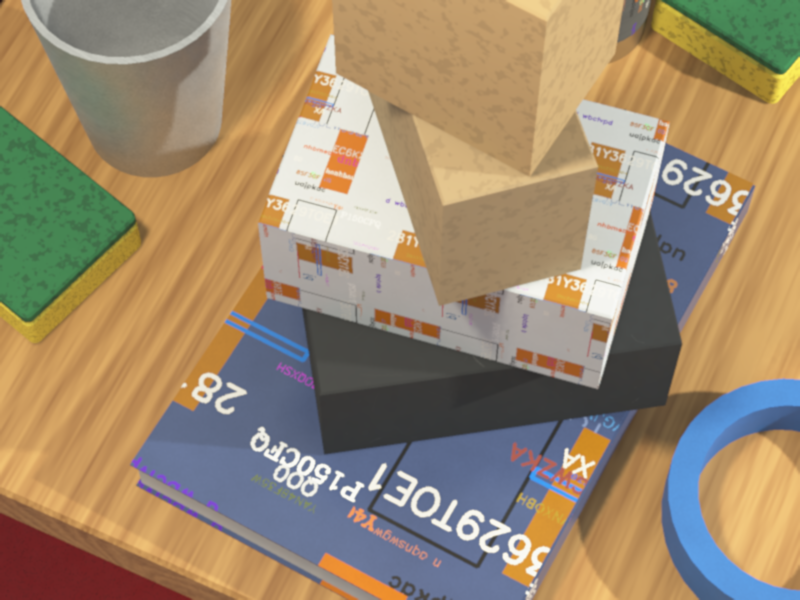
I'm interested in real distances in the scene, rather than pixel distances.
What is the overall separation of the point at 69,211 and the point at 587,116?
232 millimetres

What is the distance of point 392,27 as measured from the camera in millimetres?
631

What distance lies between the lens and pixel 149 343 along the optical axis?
864 mm

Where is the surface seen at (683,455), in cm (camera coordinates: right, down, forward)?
(10.9, 6.0, 81.5)

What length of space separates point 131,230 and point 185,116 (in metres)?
0.053

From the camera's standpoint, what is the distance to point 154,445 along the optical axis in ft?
2.687

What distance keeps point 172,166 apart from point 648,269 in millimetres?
220

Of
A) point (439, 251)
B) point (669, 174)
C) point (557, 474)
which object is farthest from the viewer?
point (669, 174)

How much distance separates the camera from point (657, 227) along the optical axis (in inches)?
33.97

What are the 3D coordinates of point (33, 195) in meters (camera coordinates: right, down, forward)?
(-0.150, -0.043, 0.865)

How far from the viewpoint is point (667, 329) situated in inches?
30.64

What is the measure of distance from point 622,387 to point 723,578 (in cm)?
8.1

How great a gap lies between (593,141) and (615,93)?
0.177 m

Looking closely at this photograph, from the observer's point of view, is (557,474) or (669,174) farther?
(669,174)

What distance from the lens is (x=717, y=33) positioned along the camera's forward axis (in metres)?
0.900

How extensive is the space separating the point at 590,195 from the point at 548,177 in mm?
23

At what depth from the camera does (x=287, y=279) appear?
2.508 feet

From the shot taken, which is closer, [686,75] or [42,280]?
[42,280]

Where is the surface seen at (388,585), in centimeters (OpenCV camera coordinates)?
(-0.4, 10.7, 79.3)

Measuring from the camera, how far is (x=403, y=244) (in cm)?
72.8

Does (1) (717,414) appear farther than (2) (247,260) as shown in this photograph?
No

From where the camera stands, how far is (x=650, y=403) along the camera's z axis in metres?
0.822

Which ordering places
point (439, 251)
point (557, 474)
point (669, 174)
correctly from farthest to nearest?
point (669, 174), point (557, 474), point (439, 251)
